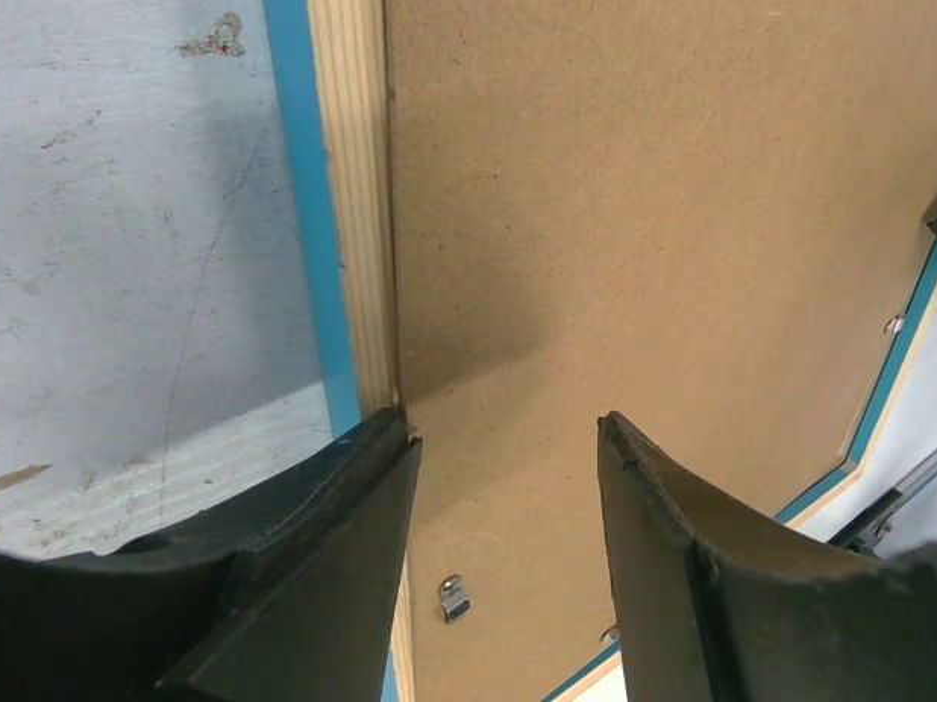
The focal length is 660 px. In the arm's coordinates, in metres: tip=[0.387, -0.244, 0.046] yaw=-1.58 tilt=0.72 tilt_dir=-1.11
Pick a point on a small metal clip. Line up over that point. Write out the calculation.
Small metal clip: at (452, 595)
Where the gripper would land: (461, 387)
Offset right in the image ≈ -0.008 m
Offset up in the image ≈ -0.074 m
Image right, in the arm's axes = (cos(yaw), sin(yaw)) = (cos(-1.58), sin(-1.58)) = (-0.009, -1.000)
Image up, in the arm's axes = (-sin(yaw), cos(yaw)) = (1.000, -0.009)
Move = offset right × image right + offset up × image up = -0.008 × (-0.009, -1.000) + (-0.074) × (1.000, -0.009) = (-0.074, 0.009) m
Goal = tip + move = (0.387, -0.244) + (-0.074, 0.009) = (0.313, -0.235) m
Distance to move = √((-0.074)² + 0.009²) = 0.075 m
Lined up already (within 0.02 m)? 0.075 ≥ 0.02, so no
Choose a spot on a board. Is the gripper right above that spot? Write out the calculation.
Board: at (684, 141)
Where the gripper would land: (461, 387)
Offset right in the image ≈ 0.072 m
Offset up in the image ≈ 0.047 m
Image right, in the arm's axes = (cos(yaw), sin(yaw)) = (cos(-1.58), sin(-1.58)) = (-0.009, -1.000)
Image up, in the arm's axes = (-sin(yaw), cos(yaw)) = (1.000, -0.009)
Move = offset right × image right + offset up × image up = 0.072 × (-0.009, -1.000) + 0.047 × (1.000, -0.009) = (0.046, -0.072) m
Goal = tip + move = (0.387, -0.244) + (0.046, -0.072) = (0.433, -0.316) m
Distance to move = √(0.046² + (-0.072)²) = 0.085 m
Lined up (within 0.02 m)? 0.085 ≥ 0.02, so no
